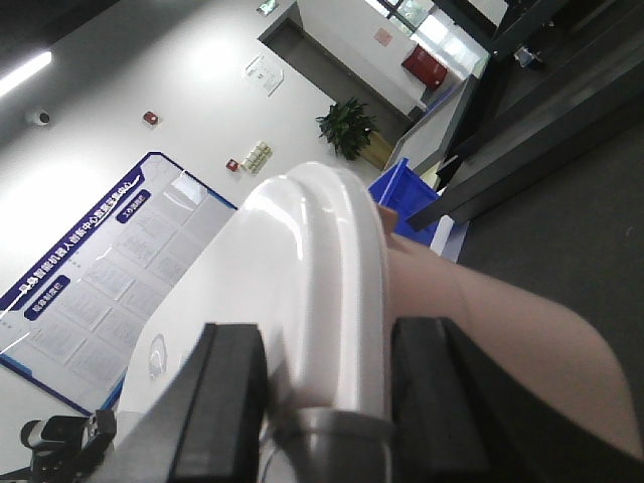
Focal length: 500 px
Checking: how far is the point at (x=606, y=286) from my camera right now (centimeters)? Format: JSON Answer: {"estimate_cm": 55.5}
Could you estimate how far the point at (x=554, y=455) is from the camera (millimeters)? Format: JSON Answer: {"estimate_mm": 67}
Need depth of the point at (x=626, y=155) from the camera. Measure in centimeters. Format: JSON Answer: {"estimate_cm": 67.0}
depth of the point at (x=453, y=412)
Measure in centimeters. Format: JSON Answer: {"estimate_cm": 8.1}
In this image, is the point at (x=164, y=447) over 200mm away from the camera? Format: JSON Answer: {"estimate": false}
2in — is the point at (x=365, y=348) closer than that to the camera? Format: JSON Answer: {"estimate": false}
